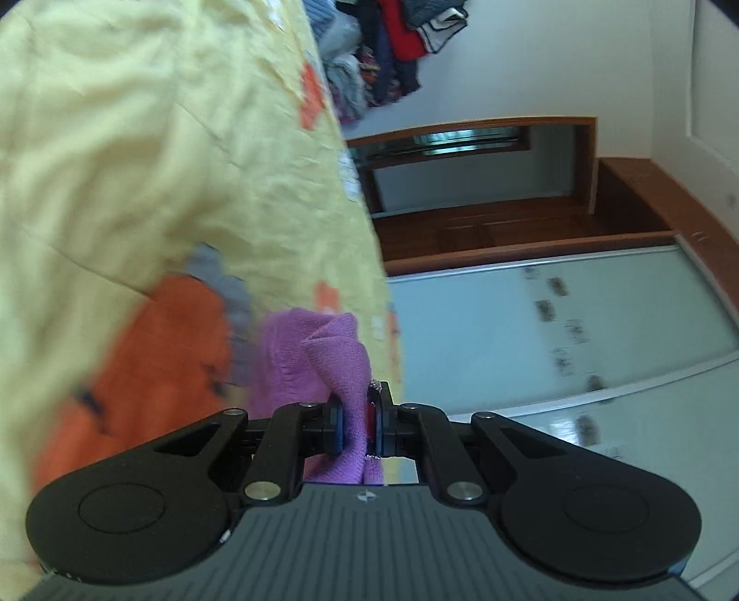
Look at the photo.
Operator: What's the depth of the yellow quilt at x=139, y=162 in this frame? Use centimetres.
Robot: Estimated at 14.4cm.
Operator: Find the depth of point x=576, y=190. Use centimetres.
Robot: Depth: 251.7cm.
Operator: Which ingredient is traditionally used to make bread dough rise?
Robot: Yeast
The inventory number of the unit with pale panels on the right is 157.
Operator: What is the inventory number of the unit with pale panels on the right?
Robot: Its inventory number is 157.
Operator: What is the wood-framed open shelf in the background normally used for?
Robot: It is normally used for storing or displaying items.
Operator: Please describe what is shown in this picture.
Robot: A black gripper holds a piece of purple cloth above yellow patterned fabric, with a wood-framed unit with pale panels and a bunch of hanging clothes in the background.
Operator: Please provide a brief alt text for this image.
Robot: A gripper grasps a purple cloth over yellow patterned fabric in a room.
